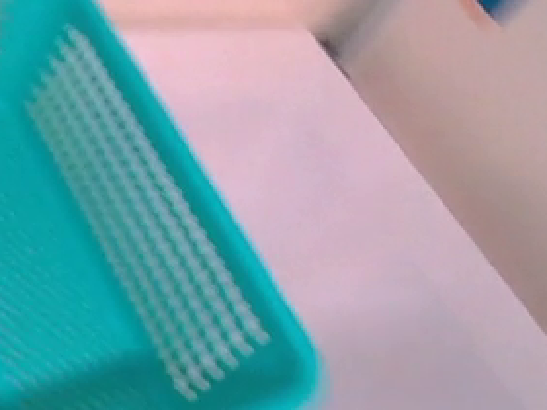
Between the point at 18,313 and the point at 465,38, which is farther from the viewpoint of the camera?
the point at 465,38

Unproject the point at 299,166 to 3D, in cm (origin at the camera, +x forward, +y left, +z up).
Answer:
(71.0, -2.2, 3.4)

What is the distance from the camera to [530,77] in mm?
801

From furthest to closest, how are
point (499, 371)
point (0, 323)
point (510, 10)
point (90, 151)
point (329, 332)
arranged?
1. point (510, 10)
2. point (499, 371)
3. point (329, 332)
4. point (90, 151)
5. point (0, 323)

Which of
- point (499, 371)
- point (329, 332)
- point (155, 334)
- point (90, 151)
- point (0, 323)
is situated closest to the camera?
point (0, 323)

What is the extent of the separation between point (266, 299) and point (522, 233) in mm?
471

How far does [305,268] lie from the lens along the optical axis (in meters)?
0.628

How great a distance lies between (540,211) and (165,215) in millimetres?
472

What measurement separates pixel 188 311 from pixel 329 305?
7.02 inches

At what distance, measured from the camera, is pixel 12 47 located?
0.531 m

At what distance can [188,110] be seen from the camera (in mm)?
675

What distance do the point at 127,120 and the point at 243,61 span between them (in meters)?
0.296

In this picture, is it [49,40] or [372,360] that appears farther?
[372,360]

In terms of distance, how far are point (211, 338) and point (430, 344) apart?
260mm

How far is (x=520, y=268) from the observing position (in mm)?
834

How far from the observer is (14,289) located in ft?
1.515

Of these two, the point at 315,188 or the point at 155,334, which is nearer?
the point at 155,334

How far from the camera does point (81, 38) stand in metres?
0.513

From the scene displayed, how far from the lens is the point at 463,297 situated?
718 millimetres

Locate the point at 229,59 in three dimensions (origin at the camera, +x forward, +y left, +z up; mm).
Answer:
(757, 45, 142)

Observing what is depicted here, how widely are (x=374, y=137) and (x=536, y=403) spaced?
29.3cm

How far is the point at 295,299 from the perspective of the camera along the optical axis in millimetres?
600

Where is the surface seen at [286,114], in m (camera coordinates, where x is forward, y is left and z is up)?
(0.750, -0.010, 0.087)
